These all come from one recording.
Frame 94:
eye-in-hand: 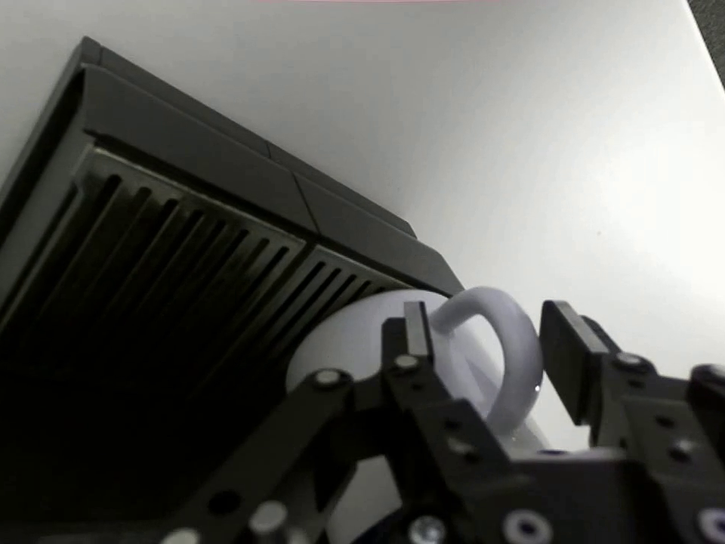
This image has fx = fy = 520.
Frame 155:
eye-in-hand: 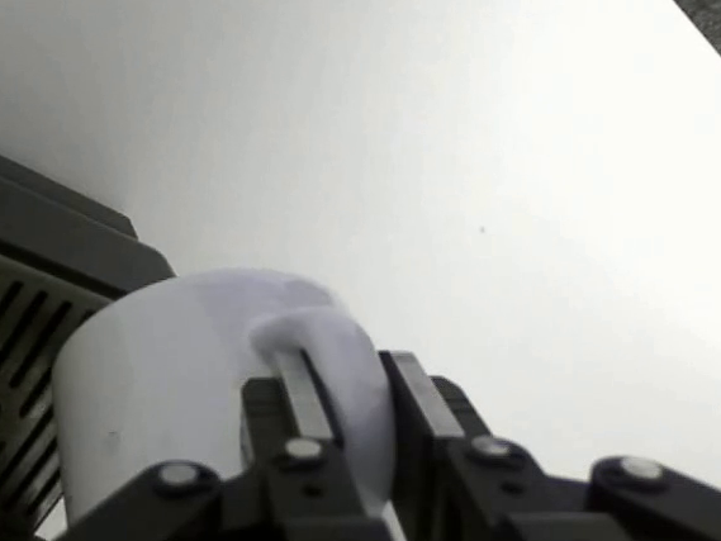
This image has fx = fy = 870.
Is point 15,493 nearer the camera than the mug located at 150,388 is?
No
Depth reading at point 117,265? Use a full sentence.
The distance from the camera to point 117,265 comes out to 0.234 metres.
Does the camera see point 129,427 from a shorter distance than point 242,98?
Yes
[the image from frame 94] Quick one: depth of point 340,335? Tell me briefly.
The camera sees point 340,335 at a depth of 0.185 metres.
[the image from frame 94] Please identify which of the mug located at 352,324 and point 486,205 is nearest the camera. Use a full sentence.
Of the mug located at 352,324 and point 486,205, nearest the camera position is the mug located at 352,324.
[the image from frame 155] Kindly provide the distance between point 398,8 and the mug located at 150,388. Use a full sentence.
A straight line from point 398,8 to the mug located at 150,388 would be 0.185 metres long.
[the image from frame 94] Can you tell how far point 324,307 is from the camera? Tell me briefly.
In camera coordinates, point 324,307 has a depth of 0.192 metres.
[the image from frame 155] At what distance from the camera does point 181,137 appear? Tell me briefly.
Point 181,137 has a depth from the camera of 0.291 metres.
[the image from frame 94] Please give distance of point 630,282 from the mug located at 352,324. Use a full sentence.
The vector from point 630,282 to the mug located at 352,324 has a length of 0.318 metres.
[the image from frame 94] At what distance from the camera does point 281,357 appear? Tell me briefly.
Looking through the camera, point 281,357 is about 0.202 metres away.
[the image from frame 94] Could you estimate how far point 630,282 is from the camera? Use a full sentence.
The estimated depth of point 630,282 from the camera is 0.412 metres.
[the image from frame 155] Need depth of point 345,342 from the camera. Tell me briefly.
Point 345,342 sits 0.171 metres from the camera.
